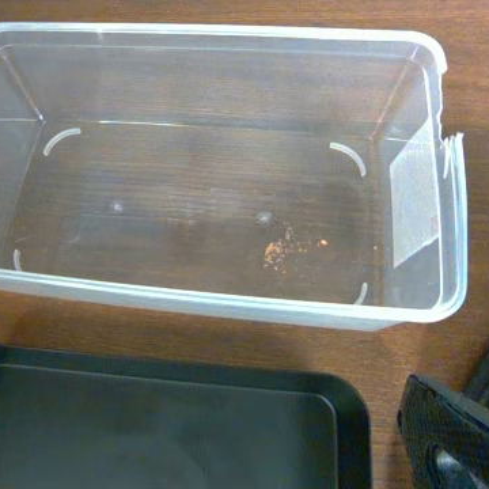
What's the approach-axis offset to the black tray at pixel x=94, y=421 from the fingertips?
=> Roughly 145 mm.
To get my fingers lined up with the black tray at pixel x=94, y=421, which way and how far do I move sideways?
=> Left: 65 mm.
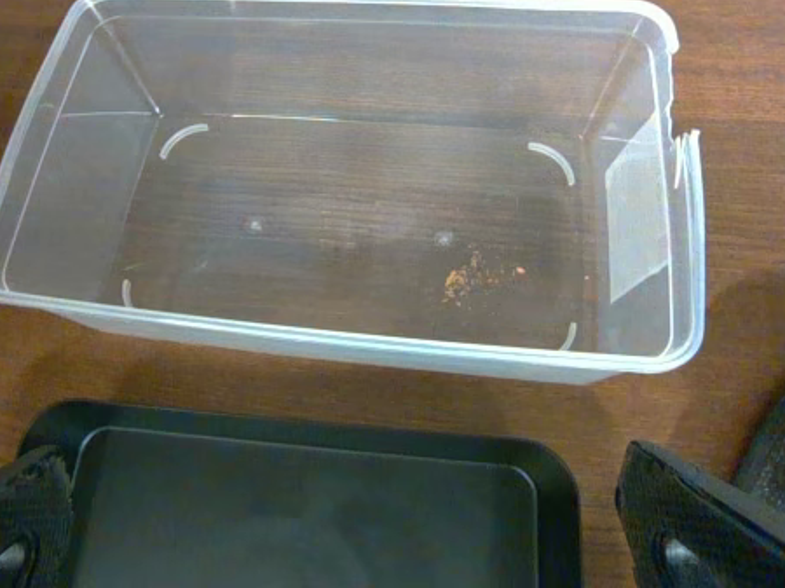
What's the approach-axis offset to the black tray at pixel x=229, y=501 from the fingertips?
=> Roughly 144 mm.
To get my fingers lined up with the black tray at pixel x=229, y=501, which way and how far do I move sideways?
=> Left: 63 mm.
